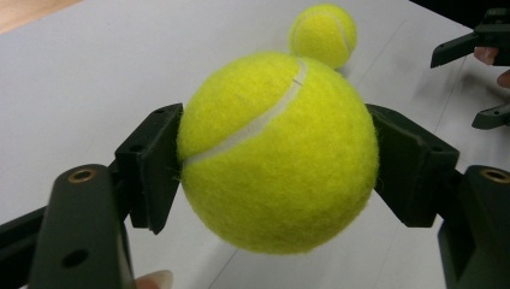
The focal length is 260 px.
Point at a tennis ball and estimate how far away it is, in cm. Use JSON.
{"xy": [277, 141], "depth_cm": 7.3}
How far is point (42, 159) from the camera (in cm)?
19.5
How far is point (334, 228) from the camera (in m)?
0.082
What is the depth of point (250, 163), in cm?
7.5
